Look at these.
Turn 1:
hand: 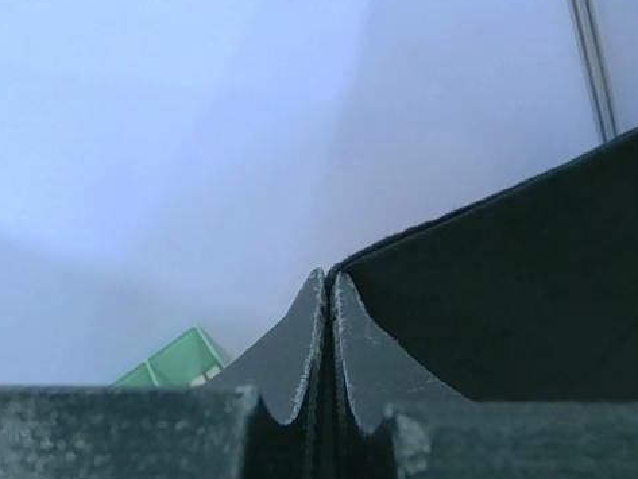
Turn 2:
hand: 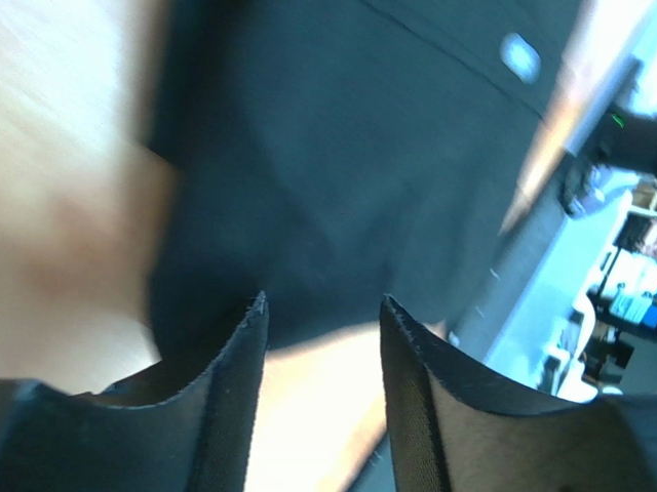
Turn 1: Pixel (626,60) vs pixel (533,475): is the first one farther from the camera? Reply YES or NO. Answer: YES
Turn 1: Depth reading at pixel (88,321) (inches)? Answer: Estimated at 31.0 inches.
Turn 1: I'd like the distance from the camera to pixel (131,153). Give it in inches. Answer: Pixel (131,153) sits about 28.2 inches away.
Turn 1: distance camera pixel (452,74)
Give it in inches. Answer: Around 30.9 inches.
